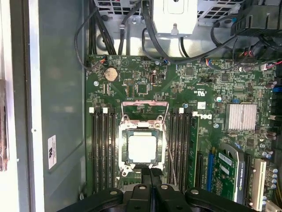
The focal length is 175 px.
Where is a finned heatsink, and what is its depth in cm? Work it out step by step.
Pixel: (240, 116)
Opposite edges: (225, 117), (255, 117)
Size in the image = 255 − 225 = 30 px
True size ≈ 4.9 cm
Depth = focal length × true size / size in the image = 175 × 4.9 / 30 = 28.6 cm
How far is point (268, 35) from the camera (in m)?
0.22
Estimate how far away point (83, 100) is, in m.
0.27
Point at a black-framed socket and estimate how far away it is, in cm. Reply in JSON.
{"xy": [124, 148], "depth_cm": 28.5}
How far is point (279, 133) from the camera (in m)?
0.28
